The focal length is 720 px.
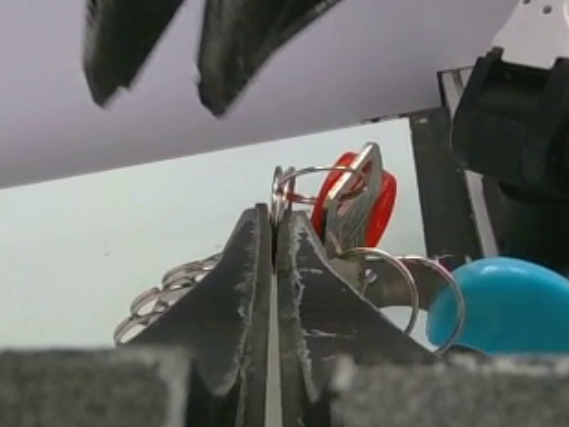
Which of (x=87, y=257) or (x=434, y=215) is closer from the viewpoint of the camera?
(x=434, y=215)

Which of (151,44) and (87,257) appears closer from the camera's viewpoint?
(151,44)

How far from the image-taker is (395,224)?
0.590m

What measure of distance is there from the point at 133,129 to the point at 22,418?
32.83 inches

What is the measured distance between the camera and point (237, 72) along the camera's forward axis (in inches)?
6.49

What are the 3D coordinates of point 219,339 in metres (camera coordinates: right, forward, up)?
(-0.007, 0.083, -0.014)

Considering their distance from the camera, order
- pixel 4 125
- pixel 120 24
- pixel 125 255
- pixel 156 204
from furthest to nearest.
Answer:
pixel 4 125 → pixel 156 204 → pixel 125 255 → pixel 120 24

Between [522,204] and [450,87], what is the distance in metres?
0.319

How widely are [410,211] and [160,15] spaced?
436 mm

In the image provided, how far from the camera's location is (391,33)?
2.462 ft

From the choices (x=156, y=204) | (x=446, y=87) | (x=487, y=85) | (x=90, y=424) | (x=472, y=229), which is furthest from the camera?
(x=446, y=87)

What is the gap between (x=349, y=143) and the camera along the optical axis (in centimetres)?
71.1

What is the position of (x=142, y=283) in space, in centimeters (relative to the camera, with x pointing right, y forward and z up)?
(-11.9, 60.9, -5.7)

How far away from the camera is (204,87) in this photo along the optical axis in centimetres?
16.2

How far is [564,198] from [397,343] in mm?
392

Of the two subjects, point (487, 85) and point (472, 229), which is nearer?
point (487, 85)

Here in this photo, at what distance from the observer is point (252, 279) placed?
0.340ft

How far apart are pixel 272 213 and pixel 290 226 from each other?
24 mm

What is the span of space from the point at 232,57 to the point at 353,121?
66.1 centimetres

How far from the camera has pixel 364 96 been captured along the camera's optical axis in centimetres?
79.4

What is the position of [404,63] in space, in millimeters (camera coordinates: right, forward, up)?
(131, 769, 164)

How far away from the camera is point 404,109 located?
0.799 m

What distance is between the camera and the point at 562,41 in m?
0.411
